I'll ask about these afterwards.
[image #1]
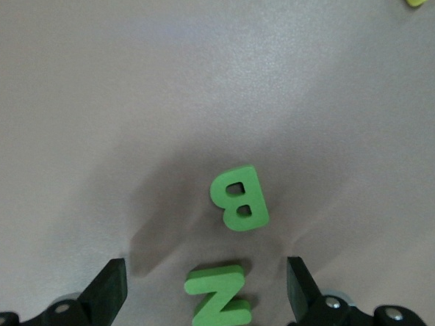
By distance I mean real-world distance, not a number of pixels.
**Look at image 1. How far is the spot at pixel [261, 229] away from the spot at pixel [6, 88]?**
15.2 centimetres

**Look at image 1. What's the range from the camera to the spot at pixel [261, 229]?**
14.9 centimetres

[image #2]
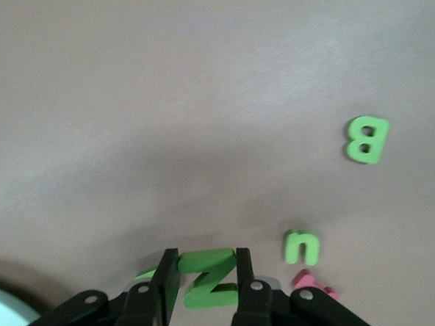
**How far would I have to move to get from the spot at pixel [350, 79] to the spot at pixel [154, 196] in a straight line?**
16.3 centimetres

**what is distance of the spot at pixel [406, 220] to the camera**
20.3 centimetres

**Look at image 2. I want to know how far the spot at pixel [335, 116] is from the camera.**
19.5 centimetres

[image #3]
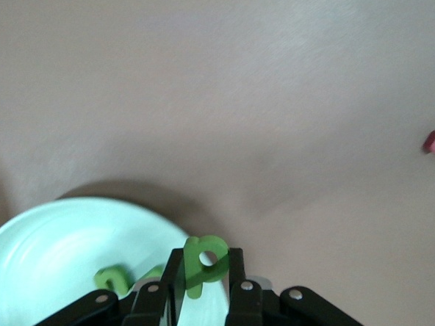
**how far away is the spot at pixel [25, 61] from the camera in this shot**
20.9 centimetres

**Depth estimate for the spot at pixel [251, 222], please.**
22.7 centimetres

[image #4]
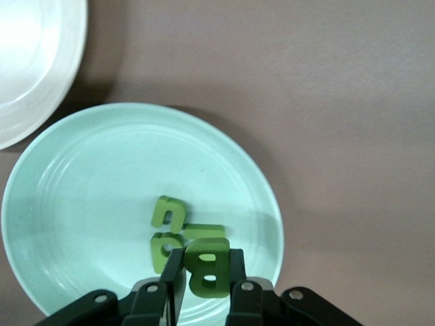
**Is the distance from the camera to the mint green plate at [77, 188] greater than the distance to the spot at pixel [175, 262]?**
yes

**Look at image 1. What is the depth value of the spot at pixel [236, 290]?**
14.7 centimetres

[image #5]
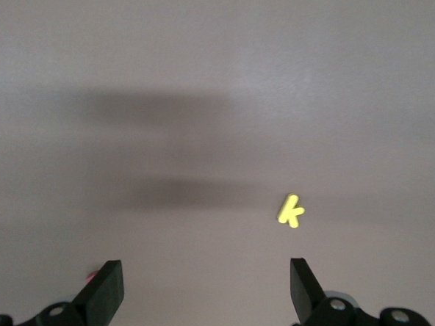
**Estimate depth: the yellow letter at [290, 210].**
29.6 centimetres

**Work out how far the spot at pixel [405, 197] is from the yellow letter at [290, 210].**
12.7 centimetres

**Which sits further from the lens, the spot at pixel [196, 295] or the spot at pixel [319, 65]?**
the spot at pixel [196, 295]

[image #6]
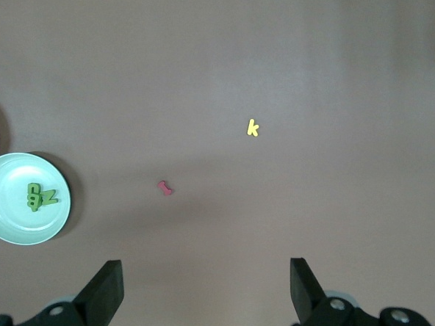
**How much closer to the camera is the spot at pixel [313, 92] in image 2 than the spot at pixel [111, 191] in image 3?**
3.1 centimetres

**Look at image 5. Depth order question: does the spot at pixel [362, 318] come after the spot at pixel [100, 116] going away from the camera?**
no

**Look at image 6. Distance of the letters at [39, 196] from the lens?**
61.5 centimetres

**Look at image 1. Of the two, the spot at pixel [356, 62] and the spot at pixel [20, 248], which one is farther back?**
the spot at pixel [20, 248]

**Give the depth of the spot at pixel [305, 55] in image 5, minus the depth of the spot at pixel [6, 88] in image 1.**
11.8 centimetres

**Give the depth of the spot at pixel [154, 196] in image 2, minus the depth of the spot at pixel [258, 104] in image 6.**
-38.1 centimetres

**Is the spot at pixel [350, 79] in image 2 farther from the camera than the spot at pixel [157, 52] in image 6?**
no

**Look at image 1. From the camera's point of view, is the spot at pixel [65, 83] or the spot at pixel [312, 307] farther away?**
the spot at pixel [65, 83]

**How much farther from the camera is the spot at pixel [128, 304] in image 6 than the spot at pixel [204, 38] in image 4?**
47.0 centimetres

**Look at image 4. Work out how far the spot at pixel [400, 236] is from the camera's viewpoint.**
21.9 centimetres

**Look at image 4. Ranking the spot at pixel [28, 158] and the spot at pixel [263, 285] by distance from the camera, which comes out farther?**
the spot at pixel [28, 158]

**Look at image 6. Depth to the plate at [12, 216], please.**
62.8 centimetres

